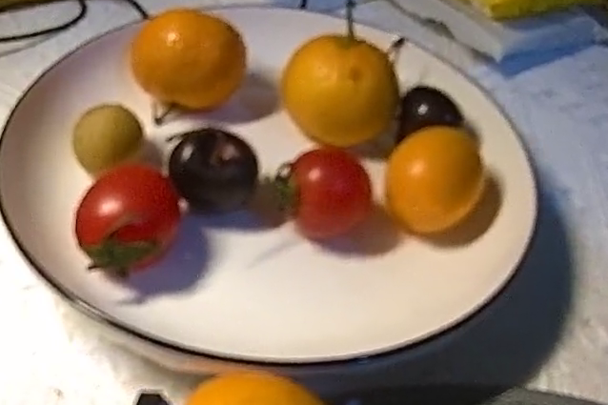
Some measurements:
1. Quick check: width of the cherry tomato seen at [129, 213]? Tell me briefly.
Probably around 3.1 cm.
